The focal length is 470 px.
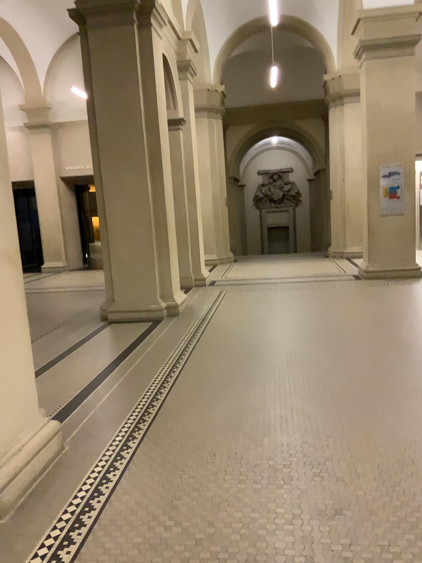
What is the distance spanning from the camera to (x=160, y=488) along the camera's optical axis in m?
2.48

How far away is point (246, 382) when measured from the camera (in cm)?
390

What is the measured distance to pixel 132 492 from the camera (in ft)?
8.06

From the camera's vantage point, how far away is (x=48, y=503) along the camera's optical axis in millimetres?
2406

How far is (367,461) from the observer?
8.54 ft

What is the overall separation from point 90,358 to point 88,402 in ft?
3.74

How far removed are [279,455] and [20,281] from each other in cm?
182

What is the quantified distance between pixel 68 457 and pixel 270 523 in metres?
1.35

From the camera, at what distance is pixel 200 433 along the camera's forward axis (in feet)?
10.0

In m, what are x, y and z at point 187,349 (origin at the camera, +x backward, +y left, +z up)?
(-4.85, 0.24, -0.77)

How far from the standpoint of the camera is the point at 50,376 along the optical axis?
4.31m

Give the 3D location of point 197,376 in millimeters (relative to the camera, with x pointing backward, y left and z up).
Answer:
(-4121, 108, -886)

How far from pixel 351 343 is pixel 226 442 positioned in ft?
7.46

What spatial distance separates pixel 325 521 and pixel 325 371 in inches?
76.7

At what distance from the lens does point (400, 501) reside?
2.25 m

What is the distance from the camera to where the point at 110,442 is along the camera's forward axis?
3018 millimetres

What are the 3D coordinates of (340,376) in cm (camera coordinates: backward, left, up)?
(-390, -109, -84)
